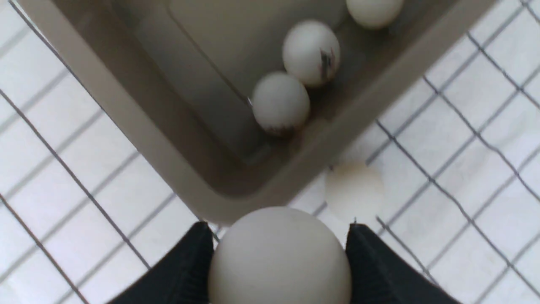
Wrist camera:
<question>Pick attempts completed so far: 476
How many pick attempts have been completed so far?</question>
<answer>476 pick attempts</answer>
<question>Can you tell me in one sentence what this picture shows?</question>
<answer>A gripper's dark fingers are around a pale ball next to a grey-brown box with more pale balls inside, all on a white surface with a dark grid pattern.</answer>
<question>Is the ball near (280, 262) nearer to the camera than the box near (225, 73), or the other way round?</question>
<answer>The ball.</answer>
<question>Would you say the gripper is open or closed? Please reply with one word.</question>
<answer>Closed</answer>
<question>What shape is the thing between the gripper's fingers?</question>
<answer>It looks round, like a ball.</answer>
